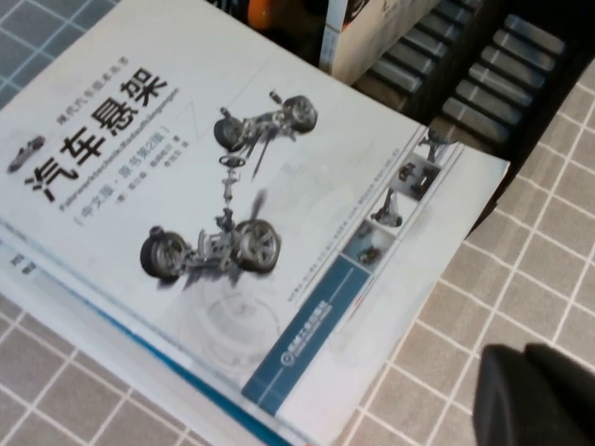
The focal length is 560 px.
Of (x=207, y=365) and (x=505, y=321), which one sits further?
(x=505, y=321)

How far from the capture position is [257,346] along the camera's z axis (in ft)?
0.973

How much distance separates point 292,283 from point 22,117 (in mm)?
188

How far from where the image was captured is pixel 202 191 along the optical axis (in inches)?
12.84

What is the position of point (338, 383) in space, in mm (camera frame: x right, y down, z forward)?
(23, 77, 293)

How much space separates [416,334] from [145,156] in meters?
0.235

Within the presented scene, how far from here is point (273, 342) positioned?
0.976 feet

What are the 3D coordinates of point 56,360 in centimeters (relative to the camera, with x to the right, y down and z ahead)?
(-16.8, 8.8, 40.0)

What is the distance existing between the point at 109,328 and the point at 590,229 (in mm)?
383

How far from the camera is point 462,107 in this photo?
0.497 meters

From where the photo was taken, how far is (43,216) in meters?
0.316

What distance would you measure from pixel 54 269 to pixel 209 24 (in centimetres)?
18.3

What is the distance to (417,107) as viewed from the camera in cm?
43.5

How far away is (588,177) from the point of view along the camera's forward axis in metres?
0.486

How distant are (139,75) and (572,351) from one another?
0.367 meters

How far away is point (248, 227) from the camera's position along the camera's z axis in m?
0.320

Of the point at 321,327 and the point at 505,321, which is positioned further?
the point at 505,321

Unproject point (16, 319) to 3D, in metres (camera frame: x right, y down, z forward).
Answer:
(-0.199, 0.060, 0.406)

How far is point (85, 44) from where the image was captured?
0.357 m

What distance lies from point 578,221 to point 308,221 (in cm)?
27.0
